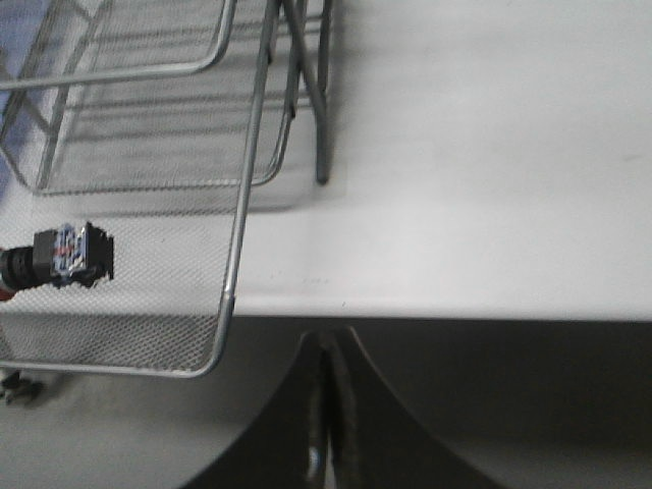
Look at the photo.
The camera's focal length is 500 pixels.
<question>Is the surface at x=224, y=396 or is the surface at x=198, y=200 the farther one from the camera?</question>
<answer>the surface at x=224, y=396</answer>
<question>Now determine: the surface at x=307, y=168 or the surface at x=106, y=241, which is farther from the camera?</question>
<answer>the surface at x=307, y=168</answer>
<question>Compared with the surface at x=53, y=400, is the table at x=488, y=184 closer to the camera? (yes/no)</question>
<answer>yes</answer>
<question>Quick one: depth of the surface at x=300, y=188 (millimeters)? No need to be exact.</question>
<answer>about 435mm</answer>
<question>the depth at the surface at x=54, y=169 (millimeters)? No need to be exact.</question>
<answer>about 488mm</answer>
